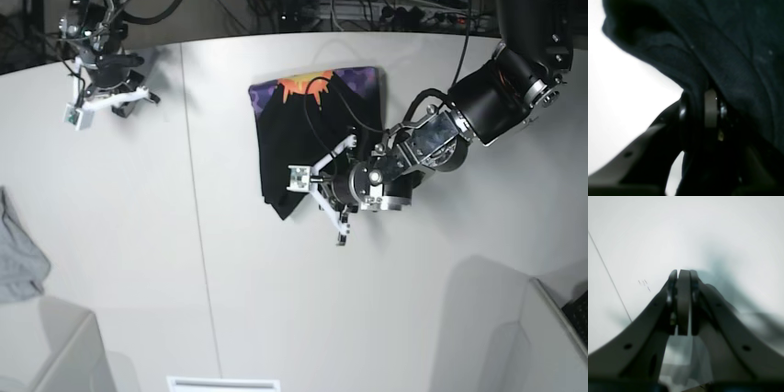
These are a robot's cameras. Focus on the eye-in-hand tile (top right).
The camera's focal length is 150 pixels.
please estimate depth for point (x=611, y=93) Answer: The camera is 153 millimetres from point (x=611, y=93).
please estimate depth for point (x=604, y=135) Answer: The camera is 171 millimetres from point (x=604, y=135).
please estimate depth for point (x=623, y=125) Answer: The camera is 158 millimetres from point (x=623, y=125).
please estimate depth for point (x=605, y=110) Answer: The camera is 161 millimetres from point (x=605, y=110).
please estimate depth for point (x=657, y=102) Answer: The camera is 141 millimetres from point (x=657, y=102).
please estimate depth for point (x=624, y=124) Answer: The camera is 157 millimetres from point (x=624, y=124).
